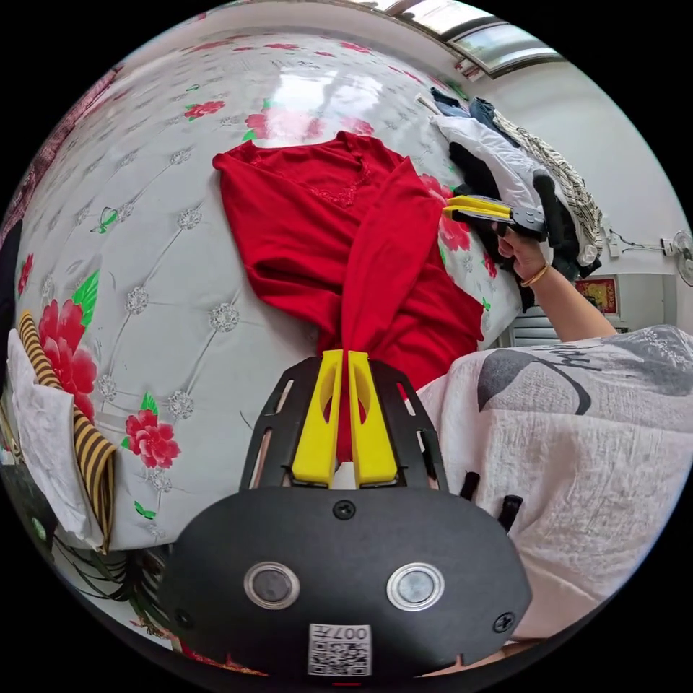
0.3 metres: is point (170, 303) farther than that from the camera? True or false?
False.
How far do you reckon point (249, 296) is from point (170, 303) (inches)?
3.4 inches.
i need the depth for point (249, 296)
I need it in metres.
0.192 metres.
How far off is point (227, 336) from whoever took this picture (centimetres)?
18.4 centimetres.
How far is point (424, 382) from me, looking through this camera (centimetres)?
28.9 centimetres.
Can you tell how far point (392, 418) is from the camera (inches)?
3.1 inches.
